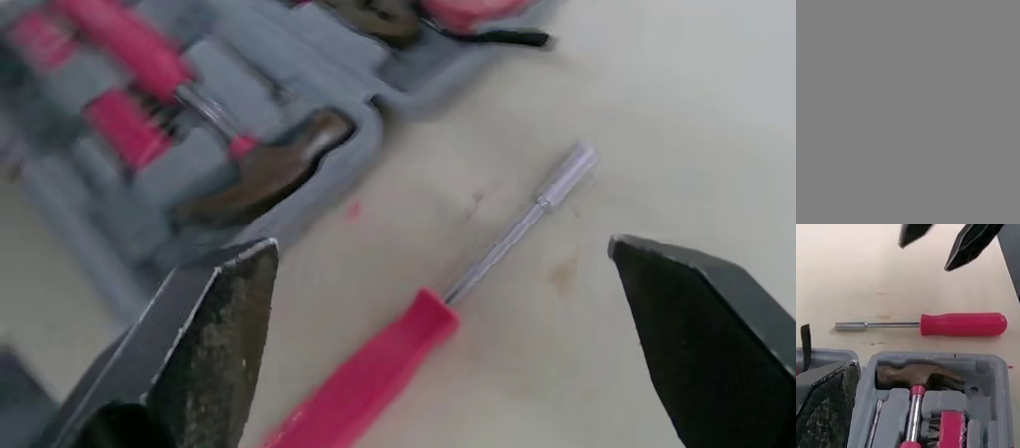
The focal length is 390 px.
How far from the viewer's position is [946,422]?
0.272 metres

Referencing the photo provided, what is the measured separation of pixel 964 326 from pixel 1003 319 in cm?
3.9

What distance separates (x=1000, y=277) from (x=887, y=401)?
0.757 feet

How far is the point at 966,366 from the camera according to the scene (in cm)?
31.9

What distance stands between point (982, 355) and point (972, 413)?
5.8 cm

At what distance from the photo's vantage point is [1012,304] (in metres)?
0.411

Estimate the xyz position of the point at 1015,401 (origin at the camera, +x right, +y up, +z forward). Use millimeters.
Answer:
(88, -54, 311)

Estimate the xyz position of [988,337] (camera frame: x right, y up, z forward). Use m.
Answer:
(0.080, -0.002, 0.375)

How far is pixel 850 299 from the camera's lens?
1.460 feet

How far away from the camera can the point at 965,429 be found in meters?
0.270

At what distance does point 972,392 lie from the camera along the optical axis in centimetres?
30.1

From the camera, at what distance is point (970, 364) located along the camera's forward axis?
0.318m

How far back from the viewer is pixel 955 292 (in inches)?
17.16

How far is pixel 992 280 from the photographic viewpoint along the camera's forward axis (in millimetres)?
449

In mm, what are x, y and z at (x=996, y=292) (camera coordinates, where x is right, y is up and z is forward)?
(100, 49, 429)
